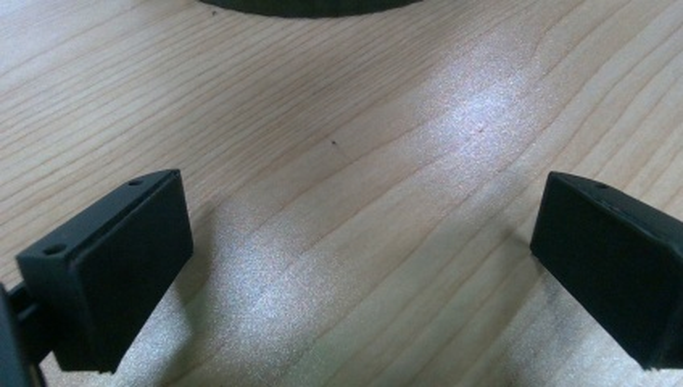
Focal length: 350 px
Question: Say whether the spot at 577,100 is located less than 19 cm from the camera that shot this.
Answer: Yes

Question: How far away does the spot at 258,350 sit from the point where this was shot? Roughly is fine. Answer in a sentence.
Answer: Looking through the camera, the spot at 258,350 is about 9 cm away.

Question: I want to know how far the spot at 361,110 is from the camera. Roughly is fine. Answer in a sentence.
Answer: In camera coordinates, the spot at 361,110 has a depth of 11 cm.

